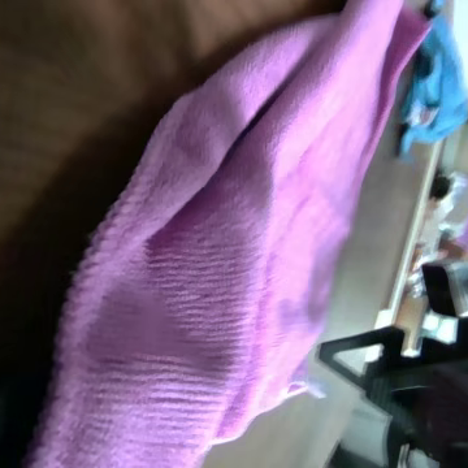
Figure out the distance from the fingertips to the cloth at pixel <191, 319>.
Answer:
Approximately 2 centimetres
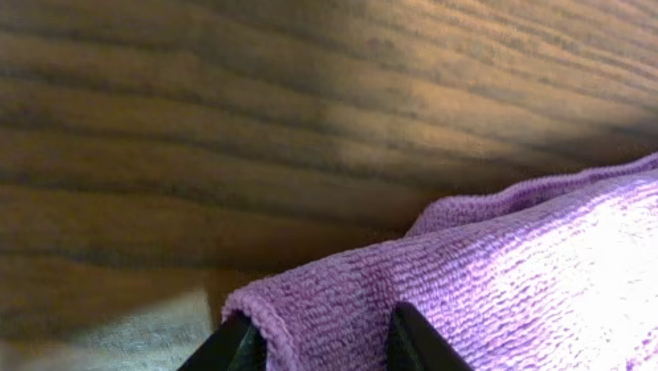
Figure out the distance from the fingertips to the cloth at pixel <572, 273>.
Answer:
Approximately 8 centimetres
